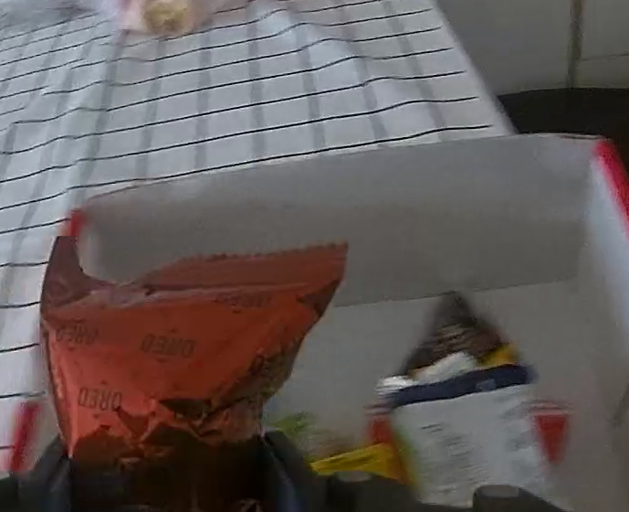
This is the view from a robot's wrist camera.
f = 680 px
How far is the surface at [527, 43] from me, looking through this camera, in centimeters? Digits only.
96.6
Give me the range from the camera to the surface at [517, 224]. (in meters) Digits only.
0.362
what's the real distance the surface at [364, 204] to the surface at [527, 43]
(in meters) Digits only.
0.747
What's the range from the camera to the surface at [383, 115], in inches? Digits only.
20.8
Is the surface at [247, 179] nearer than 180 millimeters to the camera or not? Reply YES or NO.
NO.
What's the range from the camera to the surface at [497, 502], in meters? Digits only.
0.087
